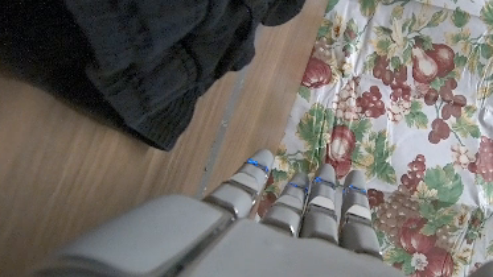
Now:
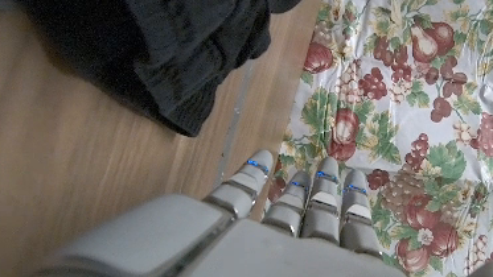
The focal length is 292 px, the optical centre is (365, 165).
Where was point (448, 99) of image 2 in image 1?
[447, 121]
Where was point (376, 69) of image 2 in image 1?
[374, 87]
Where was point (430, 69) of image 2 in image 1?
[429, 90]
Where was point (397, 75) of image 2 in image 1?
[396, 95]
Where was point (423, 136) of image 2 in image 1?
[420, 157]
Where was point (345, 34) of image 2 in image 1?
[345, 52]
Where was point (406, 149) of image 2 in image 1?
[402, 170]
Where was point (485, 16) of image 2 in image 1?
[486, 40]
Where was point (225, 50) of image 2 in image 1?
[200, 60]
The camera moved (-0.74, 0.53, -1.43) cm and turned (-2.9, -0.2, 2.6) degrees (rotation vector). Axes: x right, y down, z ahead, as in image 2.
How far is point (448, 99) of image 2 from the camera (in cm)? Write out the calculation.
Same point in image 1: (447, 121)
Lens distortion: small, but non-square pixels can throw off triangulation
Depth by eye ≈ 59.4 cm
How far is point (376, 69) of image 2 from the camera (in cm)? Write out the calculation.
Same point in image 1: (374, 87)
Lens distortion: small, but non-square pixels can throw off triangulation
Depth by eye ≈ 58.0 cm
